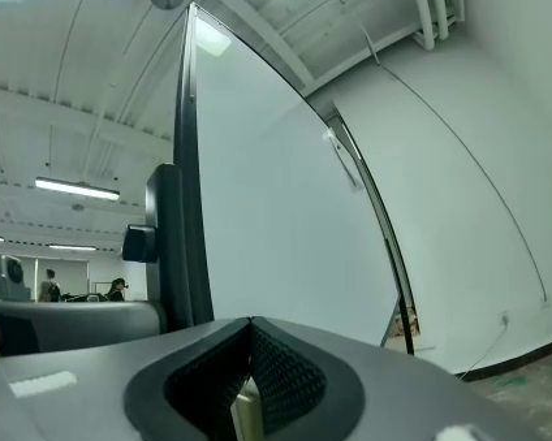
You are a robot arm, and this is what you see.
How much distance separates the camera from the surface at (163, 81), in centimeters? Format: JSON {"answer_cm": 125.1}
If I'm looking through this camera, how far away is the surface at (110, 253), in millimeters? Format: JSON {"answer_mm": 4006}
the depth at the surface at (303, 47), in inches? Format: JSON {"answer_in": 51.2}
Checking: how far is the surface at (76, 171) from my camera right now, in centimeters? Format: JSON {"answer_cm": 167.8}
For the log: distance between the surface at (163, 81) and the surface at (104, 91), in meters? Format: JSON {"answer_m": 0.519}
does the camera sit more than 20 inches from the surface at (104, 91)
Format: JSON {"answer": true}
